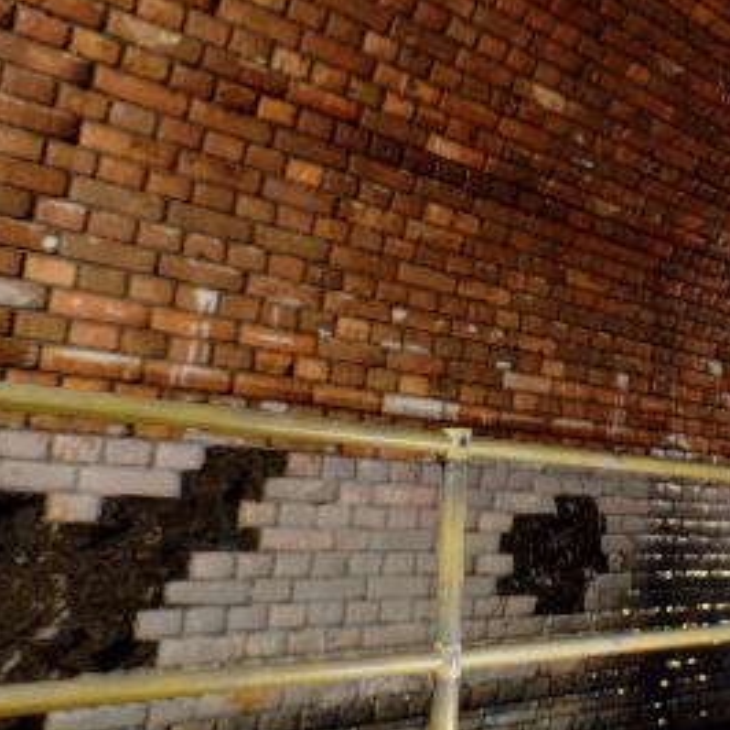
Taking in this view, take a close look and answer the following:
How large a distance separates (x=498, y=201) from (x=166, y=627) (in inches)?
85.7

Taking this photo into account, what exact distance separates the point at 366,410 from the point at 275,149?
1.07 metres

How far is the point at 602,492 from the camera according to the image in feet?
14.1

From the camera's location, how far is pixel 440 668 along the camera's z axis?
6.72ft

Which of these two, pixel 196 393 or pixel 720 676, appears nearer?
pixel 196 393

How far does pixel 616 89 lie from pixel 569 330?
3.86 feet

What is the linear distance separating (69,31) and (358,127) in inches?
40.7

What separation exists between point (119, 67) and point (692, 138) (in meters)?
2.72

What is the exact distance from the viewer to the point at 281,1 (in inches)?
129

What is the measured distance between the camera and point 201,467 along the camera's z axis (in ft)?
10.7

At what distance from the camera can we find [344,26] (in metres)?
3.38

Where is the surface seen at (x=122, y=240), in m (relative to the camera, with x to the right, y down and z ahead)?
(-0.78, -0.43, 3.21)

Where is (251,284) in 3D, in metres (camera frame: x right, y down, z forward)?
(-0.39, -0.31, 3.43)

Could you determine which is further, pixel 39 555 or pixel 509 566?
pixel 509 566

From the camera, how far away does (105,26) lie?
121 inches

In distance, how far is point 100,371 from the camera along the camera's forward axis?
3.16 meters

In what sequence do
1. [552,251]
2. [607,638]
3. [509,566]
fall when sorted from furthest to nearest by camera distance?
[552,251]
[509,566]
[607,638]

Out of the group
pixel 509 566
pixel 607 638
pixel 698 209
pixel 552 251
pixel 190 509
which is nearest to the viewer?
pixel 607 638

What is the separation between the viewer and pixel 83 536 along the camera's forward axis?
309 cm

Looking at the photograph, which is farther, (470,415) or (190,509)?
(470,415)

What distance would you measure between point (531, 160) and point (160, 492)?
211 centimetres

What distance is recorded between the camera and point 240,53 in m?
3.28

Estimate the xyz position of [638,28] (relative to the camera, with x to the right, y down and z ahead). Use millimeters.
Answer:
(1246, -1540, 3803)
